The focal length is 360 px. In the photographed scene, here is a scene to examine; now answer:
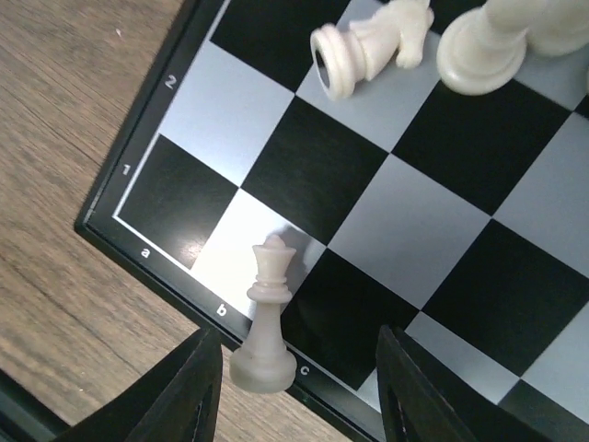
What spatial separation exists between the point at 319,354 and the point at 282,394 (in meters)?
0.035

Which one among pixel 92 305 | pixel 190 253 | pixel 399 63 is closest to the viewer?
pixel 399 63

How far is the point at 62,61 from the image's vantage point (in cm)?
13.6

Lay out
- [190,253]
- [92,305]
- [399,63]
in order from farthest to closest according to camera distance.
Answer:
[92,305], [190,253], [399,63]

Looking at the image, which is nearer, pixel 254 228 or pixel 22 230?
pixel 254 228

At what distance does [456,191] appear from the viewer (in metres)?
0.095

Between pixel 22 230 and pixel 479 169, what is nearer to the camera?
pixel 479 169

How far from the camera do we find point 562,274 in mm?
92

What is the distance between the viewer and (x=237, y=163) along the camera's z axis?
4.26 inches

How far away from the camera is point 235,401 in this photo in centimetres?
13.6

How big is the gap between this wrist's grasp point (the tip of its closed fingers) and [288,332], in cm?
1.5

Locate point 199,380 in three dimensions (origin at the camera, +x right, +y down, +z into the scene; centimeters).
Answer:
(-2.1, 3.5, 7.9)

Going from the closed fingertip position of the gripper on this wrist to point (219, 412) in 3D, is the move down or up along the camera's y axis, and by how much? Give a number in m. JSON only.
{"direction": "down", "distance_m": 0.039}

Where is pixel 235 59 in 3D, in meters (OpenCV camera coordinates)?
(-0.017, -0.048, 0.105)

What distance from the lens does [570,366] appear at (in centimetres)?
9.4

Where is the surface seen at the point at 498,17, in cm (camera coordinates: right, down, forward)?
(3.8, -3.7, 6.5)

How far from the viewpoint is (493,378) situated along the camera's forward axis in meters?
0.098

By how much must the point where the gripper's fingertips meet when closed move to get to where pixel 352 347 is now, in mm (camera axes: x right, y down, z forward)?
(16, 3, 11)

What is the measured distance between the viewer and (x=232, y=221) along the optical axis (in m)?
0.110

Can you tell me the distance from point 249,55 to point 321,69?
0.075 feet

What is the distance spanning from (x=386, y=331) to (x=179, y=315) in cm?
8.1

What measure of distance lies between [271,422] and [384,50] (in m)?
0.129

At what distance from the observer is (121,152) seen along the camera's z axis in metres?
0.116

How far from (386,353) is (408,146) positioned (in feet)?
0.180

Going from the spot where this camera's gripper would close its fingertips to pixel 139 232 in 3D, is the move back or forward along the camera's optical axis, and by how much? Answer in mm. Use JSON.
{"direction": "forward", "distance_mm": 23}

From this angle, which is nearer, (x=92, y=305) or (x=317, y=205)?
(x=317, y=205)

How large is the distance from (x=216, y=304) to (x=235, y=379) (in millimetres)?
24
